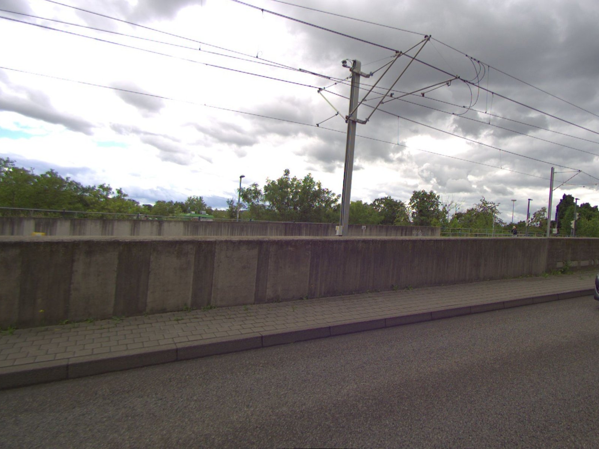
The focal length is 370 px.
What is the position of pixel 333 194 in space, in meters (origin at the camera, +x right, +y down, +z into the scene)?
(3.09, -2.60, 32.83)

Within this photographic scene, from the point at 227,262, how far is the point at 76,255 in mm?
1958

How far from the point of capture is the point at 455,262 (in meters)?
8.52

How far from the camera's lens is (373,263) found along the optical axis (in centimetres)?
727

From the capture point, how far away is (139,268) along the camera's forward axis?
5.18 metres

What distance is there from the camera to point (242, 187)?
1123 inches

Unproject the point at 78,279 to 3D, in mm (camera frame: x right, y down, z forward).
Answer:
(-2800, 672, 4861)

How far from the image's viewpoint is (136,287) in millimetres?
5178

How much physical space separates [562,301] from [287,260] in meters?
5.82

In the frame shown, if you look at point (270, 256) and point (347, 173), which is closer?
point (270, 256)

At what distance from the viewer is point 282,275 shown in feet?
20.5

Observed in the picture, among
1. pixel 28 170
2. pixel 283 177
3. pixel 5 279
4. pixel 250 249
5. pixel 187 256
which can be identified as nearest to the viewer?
pixel 5 279

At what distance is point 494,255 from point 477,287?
1.90 metres

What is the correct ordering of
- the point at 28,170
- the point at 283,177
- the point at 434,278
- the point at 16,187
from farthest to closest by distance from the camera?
the point at 28,170, the point at 16,187, the point at 283,177, the point at 434,278

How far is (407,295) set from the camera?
686cm

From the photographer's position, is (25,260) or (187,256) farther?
(187,256)

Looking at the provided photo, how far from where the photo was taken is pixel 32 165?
34.4 m

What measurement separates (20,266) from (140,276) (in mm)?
1297

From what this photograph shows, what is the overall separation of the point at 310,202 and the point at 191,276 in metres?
22.8

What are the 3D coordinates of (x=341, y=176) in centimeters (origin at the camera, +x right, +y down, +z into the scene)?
(160, -177, 1389)

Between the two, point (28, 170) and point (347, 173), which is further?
point (28, 170)

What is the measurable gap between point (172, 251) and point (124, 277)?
677 mm

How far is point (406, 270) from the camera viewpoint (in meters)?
7.73
